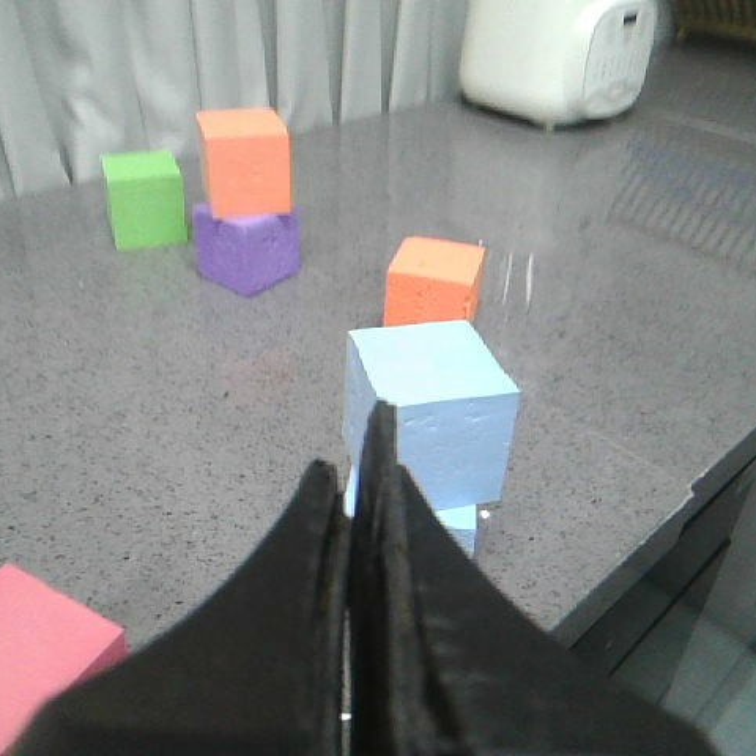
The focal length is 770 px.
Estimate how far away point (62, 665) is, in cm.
26.7
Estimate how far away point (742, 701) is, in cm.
126.4
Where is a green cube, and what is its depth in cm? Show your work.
Position in the image: (140, 180)
Edges: (139, 153), (151, 246)
Size in pixels = sqrt((151 - 139)^2 + (246 - 153)^2) = 94 px
True size ≈ 8.0 cm
Distance = focal length * true size / size in pixels = 770 * 8.0 / 94 = 65.5 cm
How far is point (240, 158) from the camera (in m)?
0.561
